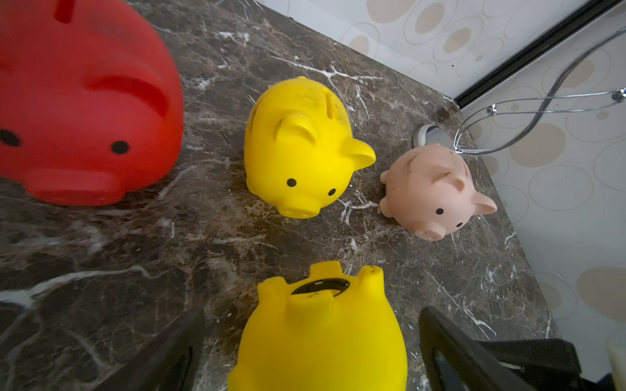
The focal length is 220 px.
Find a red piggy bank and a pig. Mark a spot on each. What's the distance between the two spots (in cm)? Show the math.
Red piggy bank: at (92, 91), depth ≈ 9.9 cm
Pig: at (305, 155), depth ≈ 15.9 cm
Gap in the image plane ≈ 9.7 cm
Depth gap = 15.9 - 9.9 = 6.0 cm
Straight-line distance = sqrt(gap in the image plane^2 + depth gap^2) = sqrt(9.7^2 + 6.0^2) = 11.4 cm
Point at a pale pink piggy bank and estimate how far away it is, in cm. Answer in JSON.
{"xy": [431, 200], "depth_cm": 25.1}
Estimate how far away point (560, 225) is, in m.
0.528
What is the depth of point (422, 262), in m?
0.325
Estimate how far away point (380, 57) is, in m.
0.519
